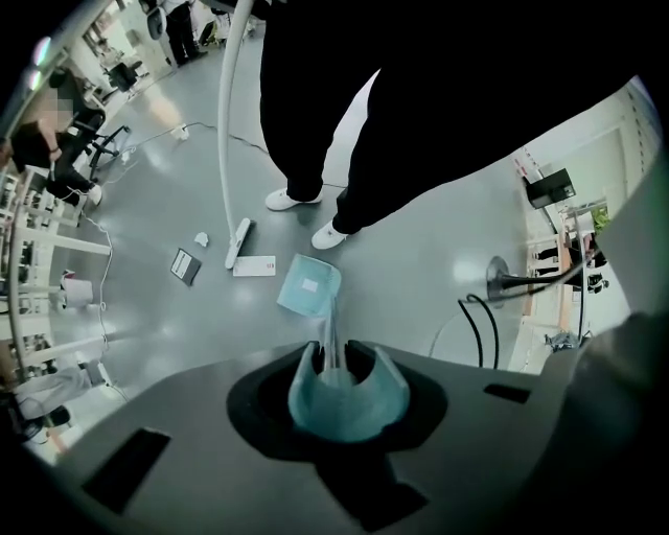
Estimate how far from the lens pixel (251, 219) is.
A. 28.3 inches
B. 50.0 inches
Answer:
A
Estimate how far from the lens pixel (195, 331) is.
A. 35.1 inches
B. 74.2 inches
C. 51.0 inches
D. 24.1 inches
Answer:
D
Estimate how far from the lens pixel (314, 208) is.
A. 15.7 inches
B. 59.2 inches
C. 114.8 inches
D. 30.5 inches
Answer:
D
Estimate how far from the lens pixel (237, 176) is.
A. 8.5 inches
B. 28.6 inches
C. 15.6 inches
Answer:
B
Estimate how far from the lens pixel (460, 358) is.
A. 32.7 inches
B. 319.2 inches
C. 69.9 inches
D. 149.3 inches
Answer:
A
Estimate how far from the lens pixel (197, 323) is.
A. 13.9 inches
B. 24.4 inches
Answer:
B
